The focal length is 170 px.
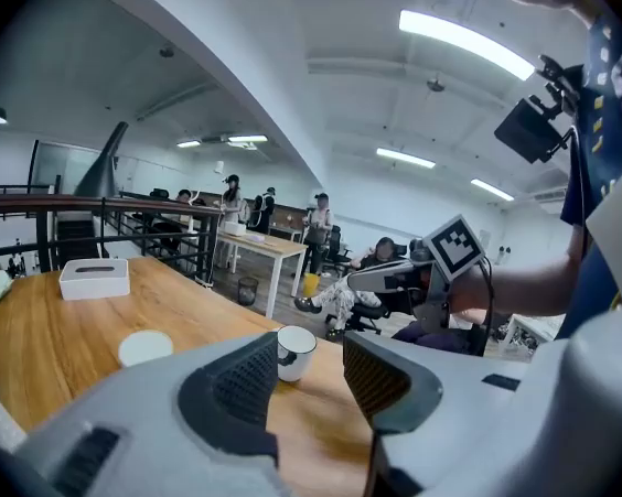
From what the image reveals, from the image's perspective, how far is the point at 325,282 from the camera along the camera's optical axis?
3142 millimetres

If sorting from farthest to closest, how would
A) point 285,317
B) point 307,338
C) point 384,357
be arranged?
point 285,317 > point 307,338 > point 384,357

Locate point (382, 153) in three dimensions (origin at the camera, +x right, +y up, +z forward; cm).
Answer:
(143.8, 192.8, 296.2)

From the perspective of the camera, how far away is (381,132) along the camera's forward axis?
118.53 inches

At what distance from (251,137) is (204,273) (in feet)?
12.01

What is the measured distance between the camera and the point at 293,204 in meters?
4.79

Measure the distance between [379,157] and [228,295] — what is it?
4.49 meters

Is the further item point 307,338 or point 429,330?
point 307,338

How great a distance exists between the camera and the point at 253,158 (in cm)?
481.9

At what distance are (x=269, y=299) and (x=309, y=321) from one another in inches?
21.33

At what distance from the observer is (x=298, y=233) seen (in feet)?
15.41

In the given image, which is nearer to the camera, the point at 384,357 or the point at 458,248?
the point at 384,357

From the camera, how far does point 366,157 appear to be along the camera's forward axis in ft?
13.16

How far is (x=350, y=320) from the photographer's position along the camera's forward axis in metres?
1.63

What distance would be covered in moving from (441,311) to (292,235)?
444.6 cm

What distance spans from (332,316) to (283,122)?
8.137 feet

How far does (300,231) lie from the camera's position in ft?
15.87

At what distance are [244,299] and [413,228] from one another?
4.36m

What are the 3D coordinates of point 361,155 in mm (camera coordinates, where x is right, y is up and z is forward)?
(1347, 2499, 4048)

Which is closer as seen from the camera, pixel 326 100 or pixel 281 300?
pixel 281 300

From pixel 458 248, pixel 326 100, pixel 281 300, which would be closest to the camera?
pixel 458 248

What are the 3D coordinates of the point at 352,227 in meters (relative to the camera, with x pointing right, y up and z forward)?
(1.141, 0.582, 4.493)

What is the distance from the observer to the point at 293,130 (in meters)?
2.13
